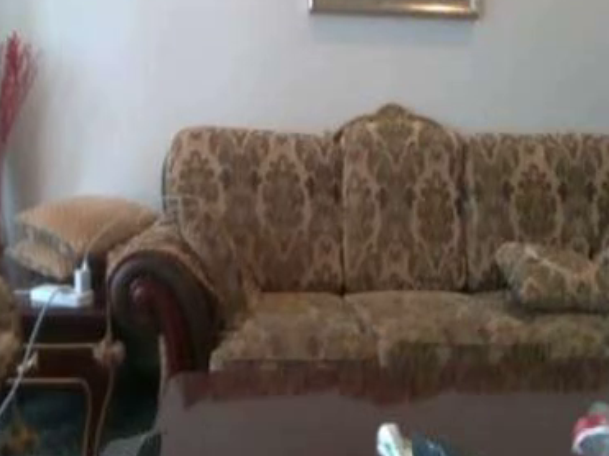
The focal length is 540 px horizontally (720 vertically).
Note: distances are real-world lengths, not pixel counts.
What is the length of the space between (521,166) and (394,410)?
5.202 ft

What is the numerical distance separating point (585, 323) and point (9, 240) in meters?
2.36

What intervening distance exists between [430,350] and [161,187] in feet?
4.47

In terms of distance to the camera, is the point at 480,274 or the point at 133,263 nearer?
the point at 133,263

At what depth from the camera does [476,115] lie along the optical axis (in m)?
2.69

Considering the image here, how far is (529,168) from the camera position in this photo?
241.7 centimetres

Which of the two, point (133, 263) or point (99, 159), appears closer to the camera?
point (133, 263)

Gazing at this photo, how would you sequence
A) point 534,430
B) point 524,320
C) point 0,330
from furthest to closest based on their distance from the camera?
point 524,320 > point 0,330 > point 534,430

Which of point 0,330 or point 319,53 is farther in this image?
point 319,53

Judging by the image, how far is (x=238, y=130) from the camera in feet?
7.59

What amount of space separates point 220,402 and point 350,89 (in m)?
1.73

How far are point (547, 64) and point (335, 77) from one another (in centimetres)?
103.7

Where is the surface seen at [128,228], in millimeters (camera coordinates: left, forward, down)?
(703, 2071, 1)

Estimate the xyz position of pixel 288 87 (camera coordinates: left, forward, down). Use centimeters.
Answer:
(8.7, 256.2, -49.9)

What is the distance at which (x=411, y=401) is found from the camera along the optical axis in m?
1.16

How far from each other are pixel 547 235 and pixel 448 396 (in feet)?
4.72

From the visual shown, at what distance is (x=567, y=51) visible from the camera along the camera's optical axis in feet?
8.93

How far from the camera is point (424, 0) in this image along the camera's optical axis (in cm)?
261.3

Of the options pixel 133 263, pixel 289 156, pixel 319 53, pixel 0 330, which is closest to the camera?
pixel 0 330

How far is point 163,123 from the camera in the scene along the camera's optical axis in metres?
2.49

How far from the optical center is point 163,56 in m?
2.48

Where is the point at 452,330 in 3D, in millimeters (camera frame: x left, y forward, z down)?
(-476, 1774, 252)

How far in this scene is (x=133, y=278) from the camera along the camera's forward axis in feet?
5.35
